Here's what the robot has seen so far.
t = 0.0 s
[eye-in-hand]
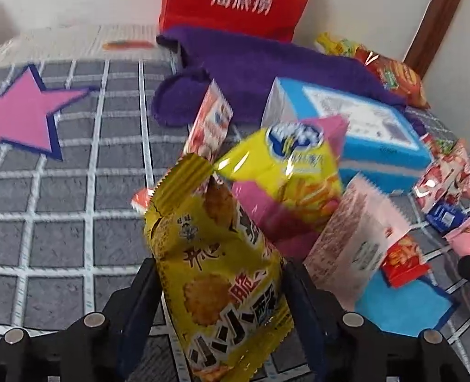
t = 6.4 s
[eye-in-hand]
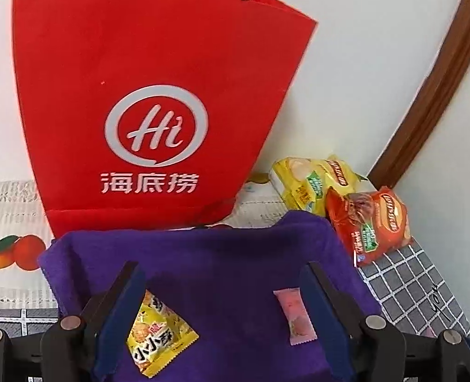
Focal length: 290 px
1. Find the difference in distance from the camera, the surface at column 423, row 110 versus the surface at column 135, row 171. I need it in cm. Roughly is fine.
~27 cm
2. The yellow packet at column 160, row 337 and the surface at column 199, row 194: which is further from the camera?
the surface at column 199, row 194
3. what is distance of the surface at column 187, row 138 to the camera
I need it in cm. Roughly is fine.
~24 cm
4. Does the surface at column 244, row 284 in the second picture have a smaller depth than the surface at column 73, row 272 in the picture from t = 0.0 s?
no
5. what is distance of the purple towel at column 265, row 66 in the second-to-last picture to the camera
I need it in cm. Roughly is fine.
~39 cm
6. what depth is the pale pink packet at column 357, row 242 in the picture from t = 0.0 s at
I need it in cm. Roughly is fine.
~15 cm
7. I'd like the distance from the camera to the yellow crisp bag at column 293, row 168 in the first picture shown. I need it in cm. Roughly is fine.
~15 cm
